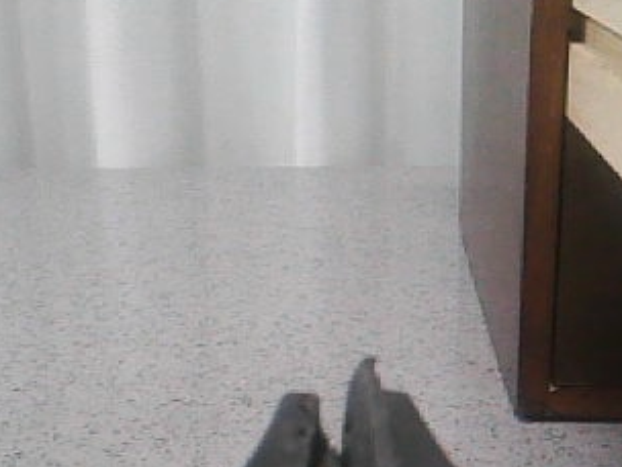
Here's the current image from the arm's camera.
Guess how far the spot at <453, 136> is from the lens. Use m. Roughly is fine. Approximately 0.79m
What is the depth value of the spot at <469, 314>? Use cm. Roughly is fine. Approximately 48cm
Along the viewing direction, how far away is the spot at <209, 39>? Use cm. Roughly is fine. Approximately 76cm
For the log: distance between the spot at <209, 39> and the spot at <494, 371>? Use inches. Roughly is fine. Approximately 17in
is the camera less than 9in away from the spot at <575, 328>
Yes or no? No
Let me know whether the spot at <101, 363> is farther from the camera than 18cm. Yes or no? Yes
